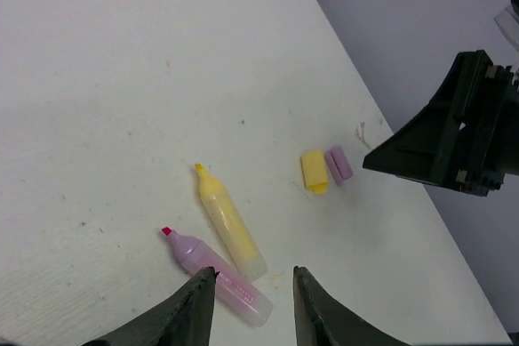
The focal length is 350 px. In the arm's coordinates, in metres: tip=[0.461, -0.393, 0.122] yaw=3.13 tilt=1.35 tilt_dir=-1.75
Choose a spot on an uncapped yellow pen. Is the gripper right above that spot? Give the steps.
Uncapped yellow pen: pixel (228, 222)
Where the gripper would land: (165, 312)
Offset right in the picture ≈ 0.036 m
Offset up in the picture ≈ 0.069 m
Picture right, in the arm's axes = (cos(yaw), sin(yaw)) = (cos(3.13), sin(3.13)) = (-1.000, 0.012)
Picture up, in the arm's axes = (-sin(yaw), cos(yaw)) = (-0.012, -1.000)
Move = offset right × picture right + offset up × picture up = 0.036 × (-1.000, 0.012) + 0.069 × (-0.012, -1.000) = (-0.037, -0.069) m
Target = tip + move = (0.461, -0.393) + (-0.037, -0.069) = (0.424, -0.462) m
Length of the move = √((-0.037)² + (-0.069)²) = 0.078 m
Lined up (within 0.02 m)? 0.078 ≥ 0.02, so no
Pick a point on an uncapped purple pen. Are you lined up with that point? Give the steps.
Uncapped purple pen: pixel (237, 293)
Where the gripper would land: (165, 312)
Offset right in the picture ≈ 0.047 m
Offset up in the picture ≈ 0.017 m
Picture right, in the arm's axes = (cos(yaw), sin(yaw)) = (cos(3.13), sin(3.13)) = (-1.000, 0.012)
Picture up, in the arm's axes = (-sin(yaw), cos(yaw)) = (-0.012, -1.000)
Move = offset right × picture right + offset up × picture up = 0.047 × (-1.000, 0.012) + 0.017 × (-0.012, -1.000) = (-0.047, -0.016) m
Target = tip + move = (0.461, -0.393) + (-0.047, -0.016) = (0.414, -0.409) m
Length of the move = √((-0.047)² + (-0.016)²) = 0.050 m
Lined up (within 0.02 m)? 0.050 ≥ 0.02, so no
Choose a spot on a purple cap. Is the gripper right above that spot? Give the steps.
Purple cap: pixel (338, 164)
Where the gripper would land: (165, 312)
Offset right in the picture ≈ 0.169 m
Offset up in the picture ≈ 0.177 m
Picture right, in the arm's axes = (cos(yaw), sin(yaw)) = (cos(3.13), sin(3.13)) = (-1.000, 0.012)
Picture up, in the arm's axes = (-sin(yaw), cos(yaw)) = (-0.012, -1.000)
Move = offset right × picture right + offset up × picture up = 0.169 × (-1.000, 0.012) + 0.177 × (-0.012, -1.000) = (-0.171, -0.175) m
Target = tip + move = (0.461, -0.393) + (-0.171, -0.175) = (0.290, -0.568) m
Length of the move = √((-0.171)² + (-0.175)²) = 0.245 m
Lined up (within 0.02 m)? 0.245 ≥ 0.02, so no
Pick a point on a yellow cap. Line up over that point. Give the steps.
Yellow cap: pixel (314, 170)
Where the gripper would land: (165, 312)
Offset right in the picture ≈ 0.130 m
Offset up in the picture ≈ 0.154 m
Picture right, in the arm's axes = (cos(yaw), sin(yaw)) = (cos(3.13), sin(3.13)) = (-1.000, 0.012)
Picture up, in the arm's axes = (-sin(yaw), cos(yaw)) = (-0.012, -1.000)
Move = offset right × picture right + offset up × picture up = 0.130 × (-1.000, 0.012) + 0.154 × (-0.012, -1.000) = (-0.132, -0.152) m
Target = tip + move = (0.461, -0.393) + (-0.132, -0.152) = (0.329, -0.545) m
Length of the move = √((-0.132)² + (-0.152)²) = 0.201 m
Already lined up (within 0.02 m)? 0.201 ≥ 0.02, so no
